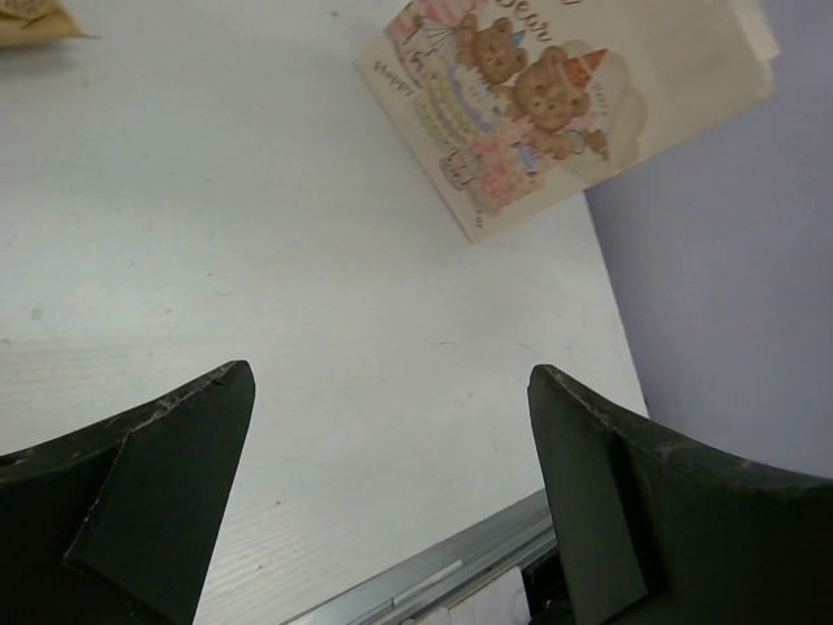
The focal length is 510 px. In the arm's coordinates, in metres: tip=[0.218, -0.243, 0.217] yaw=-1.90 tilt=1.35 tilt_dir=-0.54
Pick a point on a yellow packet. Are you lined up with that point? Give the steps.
Yellow packet: pixel (27, 20)
Where the gripper would land if lowered vertically: (161, 444)
Gap right in the image: about -0.117 m
Gap up in the image: about 0.207 m
Image right, in the arm's axes = (cos(yaw), sin(yaw)) = (cos(-1.90), sin(-1.90)) = (-0.323, -0.946)
Image up, in the arm's axes = (-sin(yaw), cos(yaw)) = (0.946, -0.323)
Move = gap right * image right + gap up * image up = -0.117 * (-0.323, -0.946) + 0.207 * (0.946, -0.323) = (0.234, 0.044) m
Goal = tip + move = (0.218, -0.243) + (0.234, 0.044) = (0.452, -0.199) m
Distance to move = sqrt(0.234^2 + 0.044^2) = 0.238 m
Lined up (within 0.02 m)? 0.238 >= 0.02, so no
